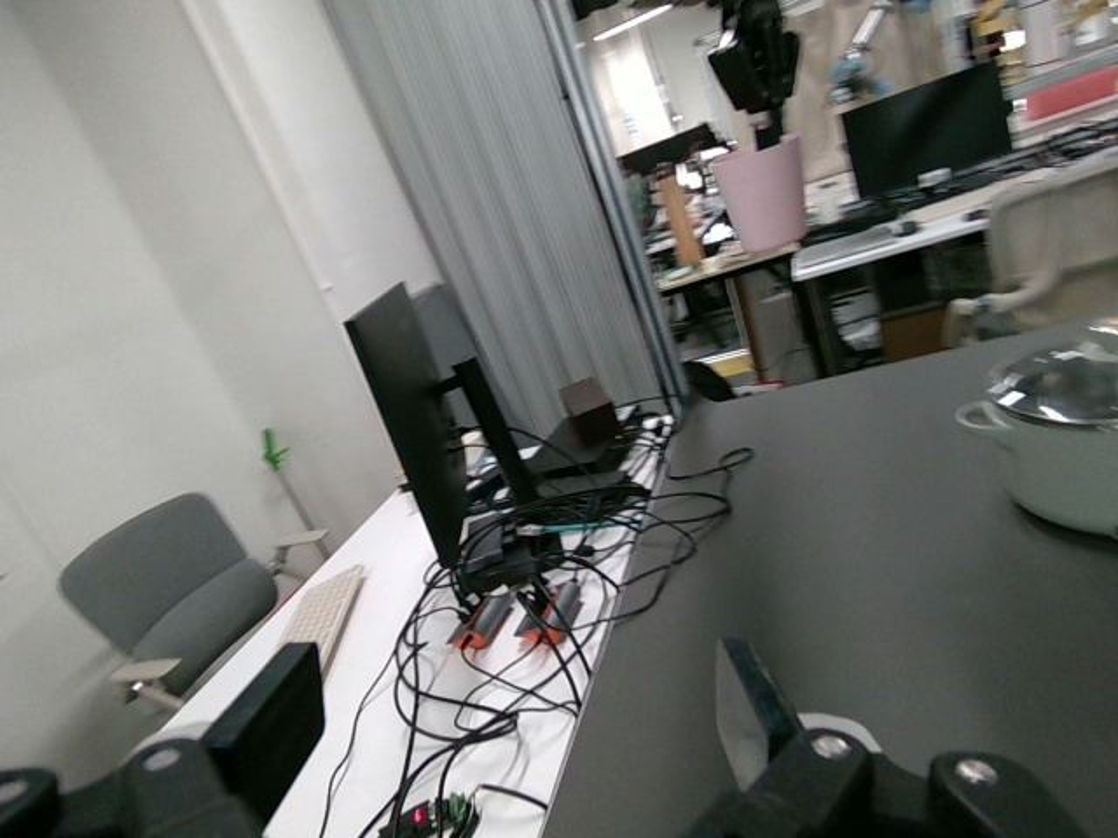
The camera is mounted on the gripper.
1. To pick up the black monitor at x=945, y=123, how wide is it across?
a. 30 cm b. 88 cm c. 18 cm d. 52 cm
a. 30 cm
2. Estimate depth: the black monitor at x=945, y=123.
a. 388 cm b. 241 cm
b. 241 cm
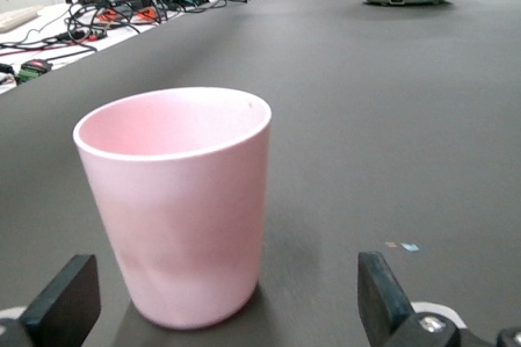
3. To pick up the pink cup, how wide is it across?
a. 6 cm b. 1 cm c. 3 cm
a. 6 cm
4. Estimate depth: the pink cup.
a. 14 cm b. 7 cm c. 10 cm
a. 14 cm
